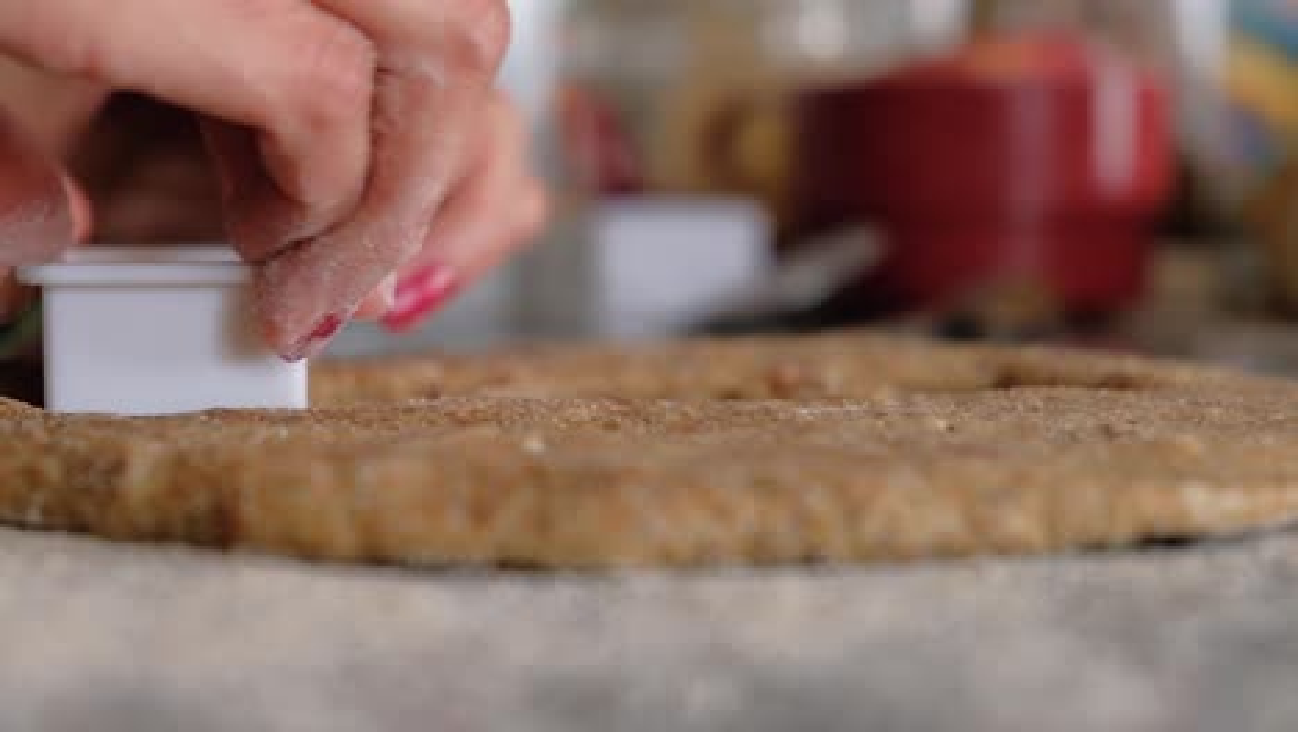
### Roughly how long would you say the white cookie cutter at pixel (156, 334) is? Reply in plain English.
The longest visible dimension of the white cookie cutter at pixel (156, 334) is 2.1 in.

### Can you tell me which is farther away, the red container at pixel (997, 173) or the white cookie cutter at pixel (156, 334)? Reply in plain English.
For the red container at pixel (997, 173) versus the white cookie cutter at pixel (156, 334), the deeper object is the red container.

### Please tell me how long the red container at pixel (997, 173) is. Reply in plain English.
The physical length of the red container at pixel (997, 173) comes to roughly 5.6 in.

